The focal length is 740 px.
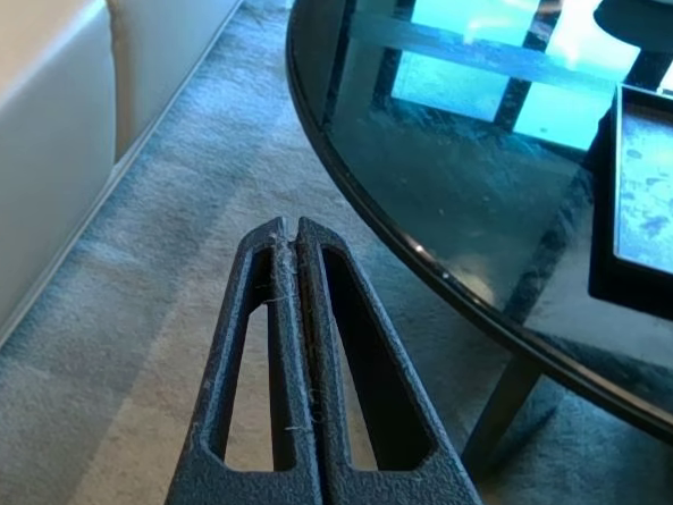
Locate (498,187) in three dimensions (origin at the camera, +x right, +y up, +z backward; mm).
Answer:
(129, 51, -634)

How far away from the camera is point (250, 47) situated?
5.213 feet

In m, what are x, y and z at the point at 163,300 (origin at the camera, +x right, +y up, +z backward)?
(-0.254, -0.071, -1.069)

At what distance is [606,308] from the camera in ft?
1.803

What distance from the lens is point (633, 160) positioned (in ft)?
2.183

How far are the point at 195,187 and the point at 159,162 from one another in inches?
3.51

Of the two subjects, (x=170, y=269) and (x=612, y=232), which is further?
(x=170, y=269)

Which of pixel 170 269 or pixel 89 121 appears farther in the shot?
pixel 170 269

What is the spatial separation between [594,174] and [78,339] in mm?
682

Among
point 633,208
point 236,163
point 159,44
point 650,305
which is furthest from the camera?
point 236,163

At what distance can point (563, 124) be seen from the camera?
2.346 feet

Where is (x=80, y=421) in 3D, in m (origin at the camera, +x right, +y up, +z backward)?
(-0.325, -0.215, -0.901)

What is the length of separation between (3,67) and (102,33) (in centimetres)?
18.6

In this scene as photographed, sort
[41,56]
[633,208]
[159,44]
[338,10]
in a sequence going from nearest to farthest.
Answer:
[633,208]
[41,56]
[338,10]
[159,44]

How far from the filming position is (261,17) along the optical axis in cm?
168.6

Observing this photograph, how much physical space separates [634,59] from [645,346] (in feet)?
1.330

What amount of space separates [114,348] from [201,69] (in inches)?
28.45

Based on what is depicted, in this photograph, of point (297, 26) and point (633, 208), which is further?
point (297, 26)

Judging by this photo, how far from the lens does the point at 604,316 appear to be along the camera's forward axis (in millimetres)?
544

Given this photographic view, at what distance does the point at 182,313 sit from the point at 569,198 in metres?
0.601

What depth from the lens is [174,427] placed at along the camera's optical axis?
3.017 ft

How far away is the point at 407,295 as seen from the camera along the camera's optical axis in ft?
3.724

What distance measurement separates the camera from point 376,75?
28.90 inches
